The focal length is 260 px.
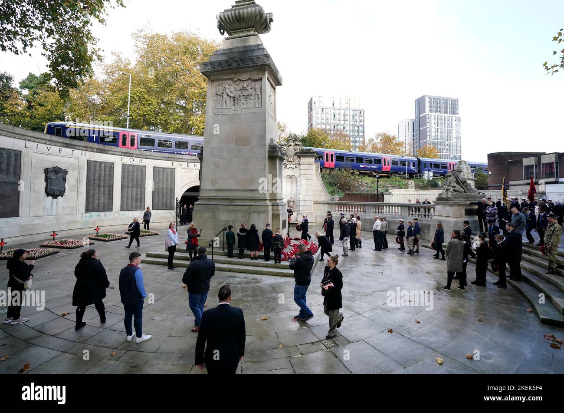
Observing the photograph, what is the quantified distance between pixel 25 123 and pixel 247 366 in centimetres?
3586

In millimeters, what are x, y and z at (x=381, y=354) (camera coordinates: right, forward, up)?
(1673, 4438, -2496)

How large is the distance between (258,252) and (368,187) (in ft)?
78.4

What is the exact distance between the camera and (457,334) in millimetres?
5102

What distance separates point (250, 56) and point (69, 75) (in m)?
8.44

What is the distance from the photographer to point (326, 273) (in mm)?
5074

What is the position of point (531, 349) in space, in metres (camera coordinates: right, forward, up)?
(4.35, 4.58, -2.49)

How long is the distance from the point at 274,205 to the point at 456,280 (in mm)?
6948

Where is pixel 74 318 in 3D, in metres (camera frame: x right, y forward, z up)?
(-4.60, 5.83, -2.49)

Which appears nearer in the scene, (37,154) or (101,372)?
(101,372)

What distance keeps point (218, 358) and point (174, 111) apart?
109 feet

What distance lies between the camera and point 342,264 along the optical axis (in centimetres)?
1064

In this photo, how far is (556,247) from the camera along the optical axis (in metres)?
7.55

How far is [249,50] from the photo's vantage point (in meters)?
11.1

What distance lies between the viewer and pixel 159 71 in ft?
96.5

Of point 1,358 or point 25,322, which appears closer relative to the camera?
point 1,358

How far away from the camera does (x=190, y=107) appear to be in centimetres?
3042

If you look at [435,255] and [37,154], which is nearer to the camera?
[435,255]

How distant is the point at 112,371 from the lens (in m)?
3.96

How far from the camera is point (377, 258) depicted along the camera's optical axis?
11.6 meters

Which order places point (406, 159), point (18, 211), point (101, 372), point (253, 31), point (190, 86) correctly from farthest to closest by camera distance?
point (406, 159) > point (190, 86) > point (18, 211) > point (253, 31) > point (101, 372)

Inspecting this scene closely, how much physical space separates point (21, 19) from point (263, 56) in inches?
359

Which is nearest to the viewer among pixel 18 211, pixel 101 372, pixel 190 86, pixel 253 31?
pixel 101 372
